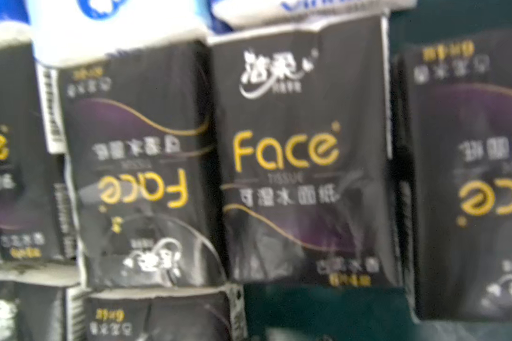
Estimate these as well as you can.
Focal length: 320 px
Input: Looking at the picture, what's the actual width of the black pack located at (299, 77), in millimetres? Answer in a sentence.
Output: The physical width of the black pack located at (299, 77) comes out to 43 mm.
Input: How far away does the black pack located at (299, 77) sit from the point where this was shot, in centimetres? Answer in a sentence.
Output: The z-distance from the camera to the black pack located at (299, 77) is 7.7 cm.
